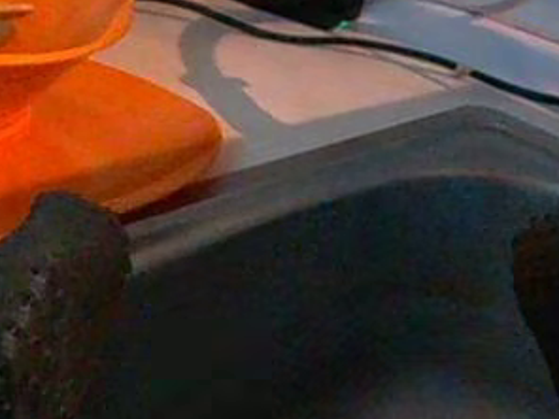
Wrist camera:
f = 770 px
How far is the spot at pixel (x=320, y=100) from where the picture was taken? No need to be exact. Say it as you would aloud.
Eighteen inches.
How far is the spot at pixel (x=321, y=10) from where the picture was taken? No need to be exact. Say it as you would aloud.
Twenty-two inches.
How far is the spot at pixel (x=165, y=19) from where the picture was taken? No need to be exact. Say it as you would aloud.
Twenty-one inches.
